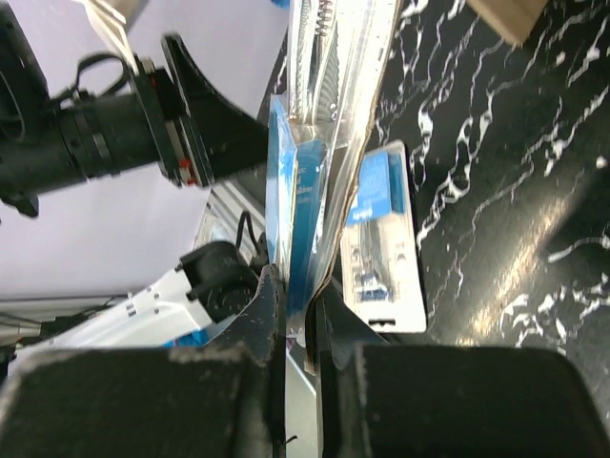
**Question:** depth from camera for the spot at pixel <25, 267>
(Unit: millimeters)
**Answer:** 610 mm

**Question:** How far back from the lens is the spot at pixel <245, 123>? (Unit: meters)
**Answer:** 0.274 m

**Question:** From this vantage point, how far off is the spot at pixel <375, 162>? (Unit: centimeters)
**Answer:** 40.1 cm

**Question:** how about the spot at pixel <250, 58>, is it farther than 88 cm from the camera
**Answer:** Nope

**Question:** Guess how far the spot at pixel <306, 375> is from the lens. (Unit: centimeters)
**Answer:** 48.2 cm

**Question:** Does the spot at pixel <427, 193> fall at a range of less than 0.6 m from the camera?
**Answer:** Yep

